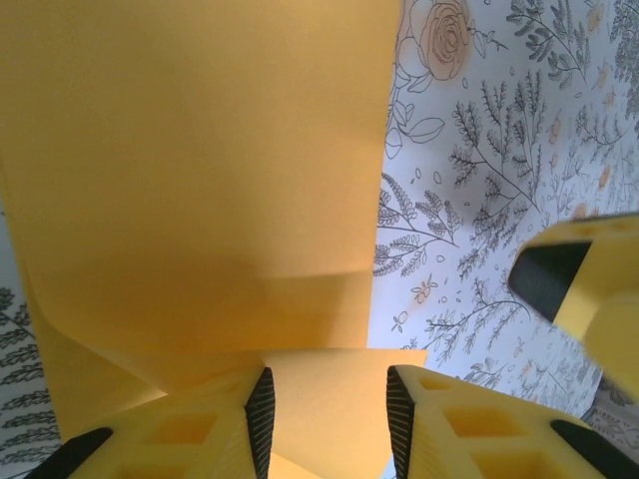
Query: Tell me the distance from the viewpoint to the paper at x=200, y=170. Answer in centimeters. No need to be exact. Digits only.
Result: 9
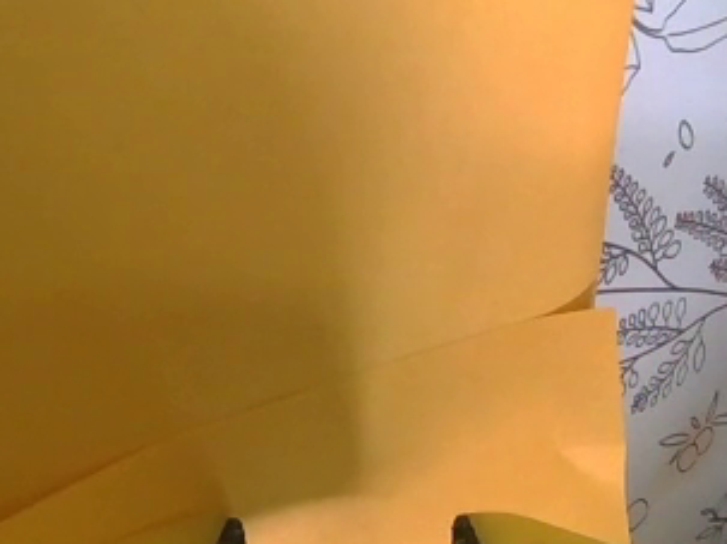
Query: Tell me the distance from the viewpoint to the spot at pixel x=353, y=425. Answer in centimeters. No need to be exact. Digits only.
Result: 10
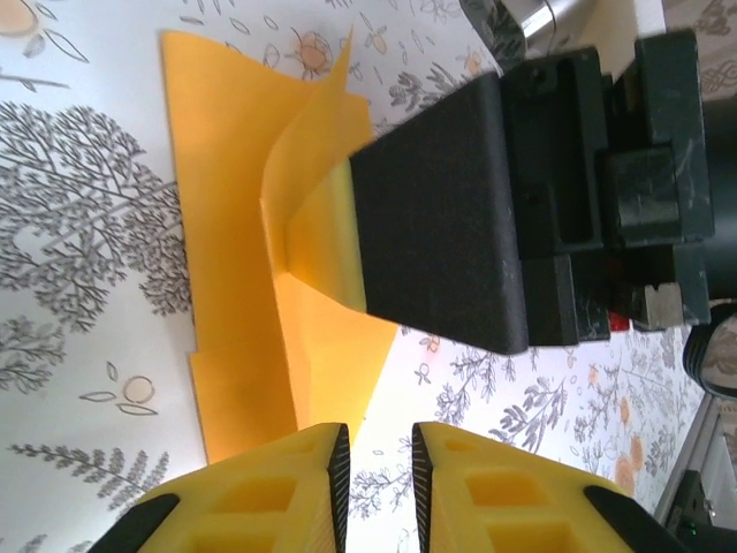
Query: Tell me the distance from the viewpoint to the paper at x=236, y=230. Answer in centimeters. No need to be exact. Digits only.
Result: 15
